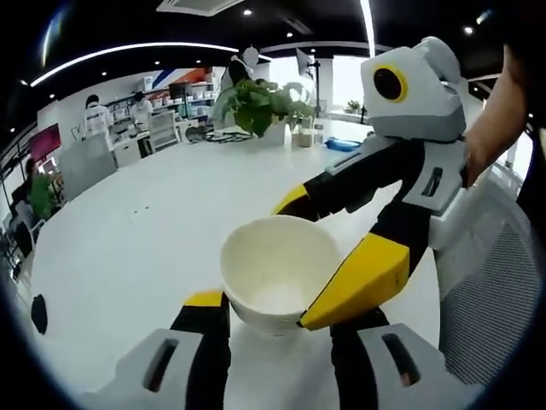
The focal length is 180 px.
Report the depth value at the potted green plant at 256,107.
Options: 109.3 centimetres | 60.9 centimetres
60.9 centimetres
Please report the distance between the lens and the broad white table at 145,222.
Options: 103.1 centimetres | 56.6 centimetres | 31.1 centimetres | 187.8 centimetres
31.1 centimetres
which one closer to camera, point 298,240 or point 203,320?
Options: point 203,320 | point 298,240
point 203,320
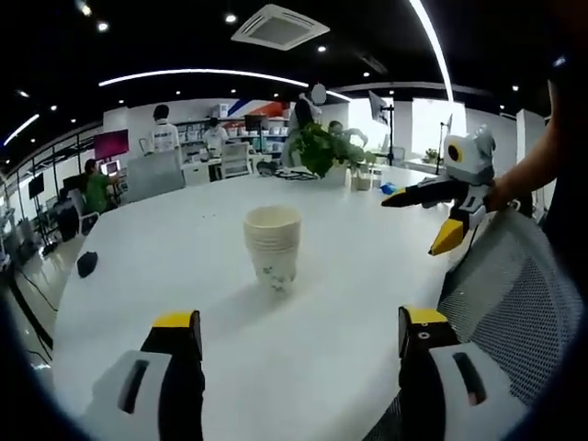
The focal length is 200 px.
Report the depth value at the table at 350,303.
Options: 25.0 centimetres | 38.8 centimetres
25.0 centimetres
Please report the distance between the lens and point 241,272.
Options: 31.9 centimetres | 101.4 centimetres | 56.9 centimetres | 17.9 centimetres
31.9 centimetres
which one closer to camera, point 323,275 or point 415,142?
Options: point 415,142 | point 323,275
point 323,275
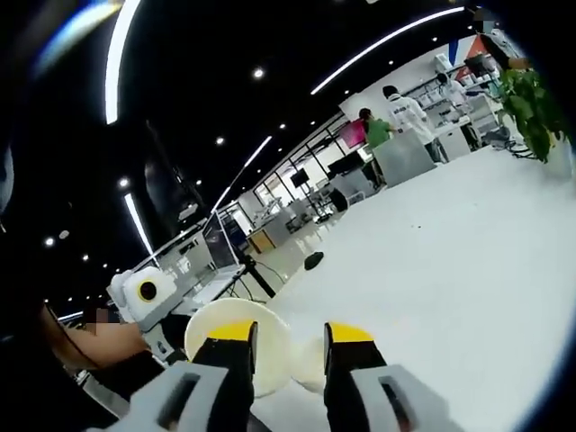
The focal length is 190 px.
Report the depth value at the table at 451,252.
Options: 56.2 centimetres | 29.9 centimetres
29.9 centimetres
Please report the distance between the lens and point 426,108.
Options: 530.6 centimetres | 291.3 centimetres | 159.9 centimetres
291.3 centimetres
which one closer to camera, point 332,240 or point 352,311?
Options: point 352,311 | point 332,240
point 352,311
